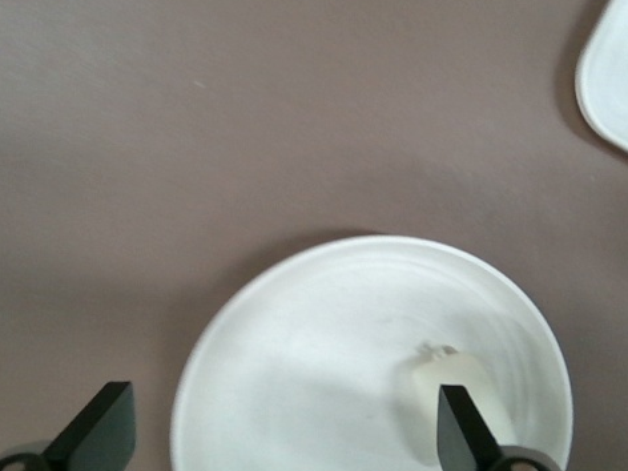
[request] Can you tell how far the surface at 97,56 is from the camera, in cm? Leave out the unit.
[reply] 24.5
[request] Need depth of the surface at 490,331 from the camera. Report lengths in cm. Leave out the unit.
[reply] 27.1
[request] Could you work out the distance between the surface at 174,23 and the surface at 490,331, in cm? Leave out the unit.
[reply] 22.3
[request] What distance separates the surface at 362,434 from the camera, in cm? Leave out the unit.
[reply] 27.5
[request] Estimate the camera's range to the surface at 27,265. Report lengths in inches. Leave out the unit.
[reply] 9.9
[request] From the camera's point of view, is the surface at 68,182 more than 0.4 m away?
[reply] Nope.
